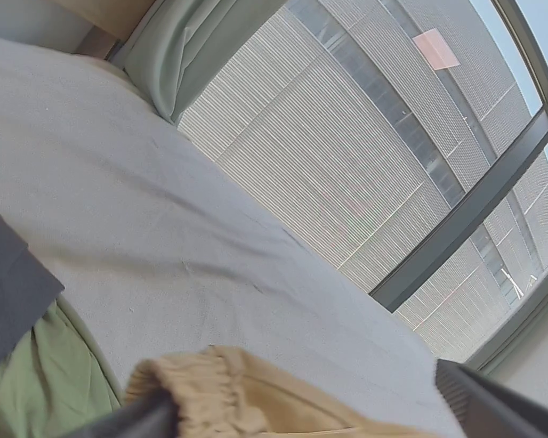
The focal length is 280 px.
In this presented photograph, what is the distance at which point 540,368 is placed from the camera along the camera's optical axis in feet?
3.78

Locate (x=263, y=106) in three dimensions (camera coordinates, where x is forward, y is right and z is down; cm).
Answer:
(103.1, -5.0, -43.0)

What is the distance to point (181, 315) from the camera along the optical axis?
270 millimetres

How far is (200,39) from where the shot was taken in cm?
79.9

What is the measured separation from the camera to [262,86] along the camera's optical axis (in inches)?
39.41

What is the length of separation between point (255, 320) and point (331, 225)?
0.94 m

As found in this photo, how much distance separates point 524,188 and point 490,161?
0.30m

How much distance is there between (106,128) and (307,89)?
79.4 cm

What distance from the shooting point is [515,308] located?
1417 mm

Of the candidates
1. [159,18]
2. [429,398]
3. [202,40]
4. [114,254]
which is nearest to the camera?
[114,254]

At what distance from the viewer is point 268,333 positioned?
362mm

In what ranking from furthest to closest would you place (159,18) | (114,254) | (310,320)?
(159,18) > (310,320) > (114,254)

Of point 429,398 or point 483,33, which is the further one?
point 483,33

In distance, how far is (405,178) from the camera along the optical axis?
122.2 centimetres

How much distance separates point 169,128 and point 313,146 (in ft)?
1.84

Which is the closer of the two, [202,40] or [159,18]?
[159,18]

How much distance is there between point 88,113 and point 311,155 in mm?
844

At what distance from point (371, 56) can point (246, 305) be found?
3.635ft

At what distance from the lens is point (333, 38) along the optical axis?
3.182 feet

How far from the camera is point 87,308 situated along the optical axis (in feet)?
0.63

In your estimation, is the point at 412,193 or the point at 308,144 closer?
the point at 308,144

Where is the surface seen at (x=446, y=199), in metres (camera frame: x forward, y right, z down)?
(1.293, 0.915, -0.110)

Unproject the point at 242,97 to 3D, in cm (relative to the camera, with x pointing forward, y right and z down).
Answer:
(100.6, -12.6, -45.5)
